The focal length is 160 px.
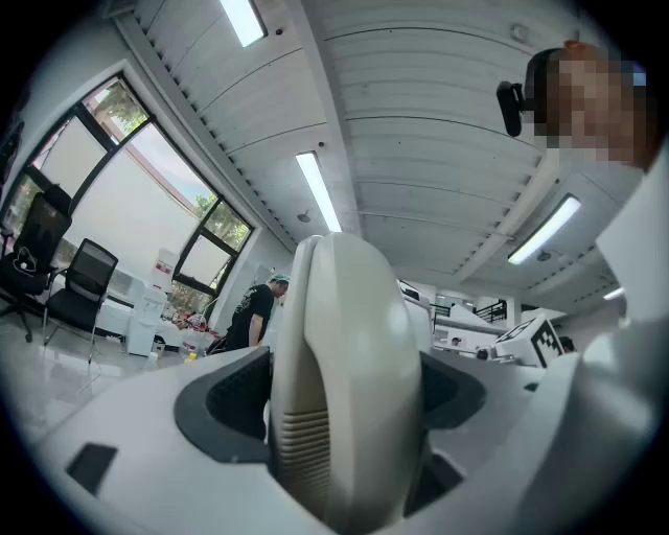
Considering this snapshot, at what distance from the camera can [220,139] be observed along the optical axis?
1.572 m

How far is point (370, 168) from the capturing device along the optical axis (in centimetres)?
158.7

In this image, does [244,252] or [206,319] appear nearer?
[206,319]

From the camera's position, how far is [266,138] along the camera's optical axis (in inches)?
59.55

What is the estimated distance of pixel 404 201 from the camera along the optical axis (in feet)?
6.045

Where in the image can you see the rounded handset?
(350,377)

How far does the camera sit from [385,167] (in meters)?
1.511

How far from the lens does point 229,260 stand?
2.794 meters

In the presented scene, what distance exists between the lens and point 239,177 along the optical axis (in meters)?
2.187

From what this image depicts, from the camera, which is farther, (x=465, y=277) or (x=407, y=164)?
(x=465, y=277)

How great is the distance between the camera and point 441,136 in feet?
3.254

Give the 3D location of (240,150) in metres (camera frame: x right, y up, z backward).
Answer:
(-1.386, 1.689, -1.739)

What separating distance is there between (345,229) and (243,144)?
83.63 inches

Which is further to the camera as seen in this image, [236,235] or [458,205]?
[236,235]

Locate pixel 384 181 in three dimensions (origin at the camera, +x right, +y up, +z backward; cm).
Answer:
(55.6, 102.9, -168.1)

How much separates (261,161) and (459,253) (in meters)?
3.446

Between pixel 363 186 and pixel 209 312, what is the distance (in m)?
3.333

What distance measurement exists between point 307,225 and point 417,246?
6.989 feet
